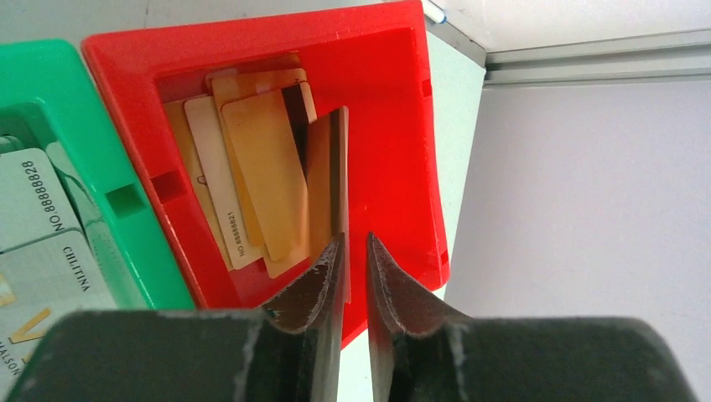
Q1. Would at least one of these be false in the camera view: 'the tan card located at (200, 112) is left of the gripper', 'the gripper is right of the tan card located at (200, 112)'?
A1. no

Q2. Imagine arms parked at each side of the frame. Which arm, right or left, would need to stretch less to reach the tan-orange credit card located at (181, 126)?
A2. left

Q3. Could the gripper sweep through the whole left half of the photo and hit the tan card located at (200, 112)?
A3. yes

